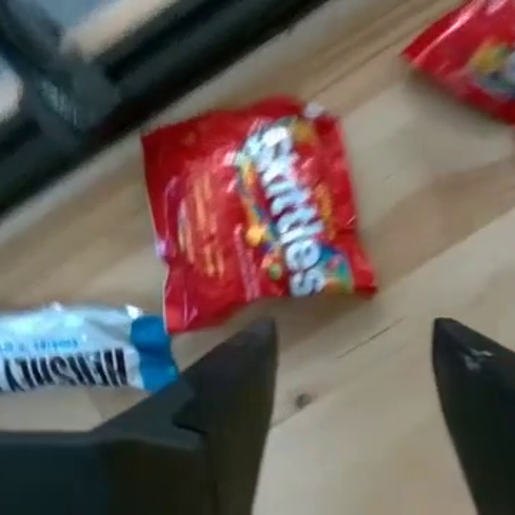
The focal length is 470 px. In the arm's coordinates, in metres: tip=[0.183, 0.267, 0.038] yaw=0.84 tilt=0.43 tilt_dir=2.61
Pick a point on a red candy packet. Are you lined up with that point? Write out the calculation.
Red candy packet: at (253, 208)
Going straight down, the gripper lands at: (361, 327)
Error right in the picture: about -0.035 m
Error up in the picture: about 0.040 m
Picture right, in the arm's axes = (cos(yaw), sin(yaw)) = (cos(0.84), sin(0.84)) = (0.667, 0.745)
Picture up, in the arm's axes = (-sin(yaw), cos(yaw)) = (-0.745, 0.667)
Move = error right * picture right + error up * picture up = -0.035 * (0.667, 0.745) + 0.040 * (-0.745, 0.667) = (-0.053, 0.001) m
Goal = tip + move = (0.183, 0.267) + (-0.053, 0.001) = (0.130, 0.268) m
Length of the move = sqrt((-0.053)^2 + 0.001^2) = 0.053 m
Lined up (within 0.02 m)? 0.053 >= 0.02, so no
